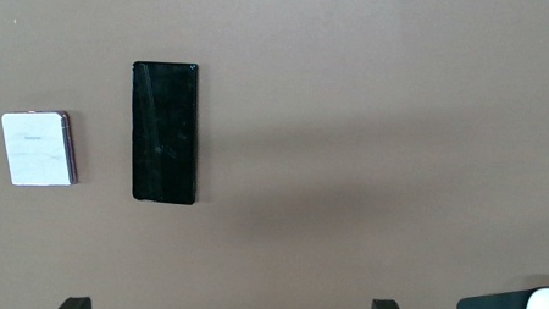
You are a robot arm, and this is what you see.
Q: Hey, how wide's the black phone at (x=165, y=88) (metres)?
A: 0.073 m
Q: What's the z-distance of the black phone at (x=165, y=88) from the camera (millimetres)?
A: 515 mm
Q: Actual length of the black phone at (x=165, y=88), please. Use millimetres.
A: 158 mm
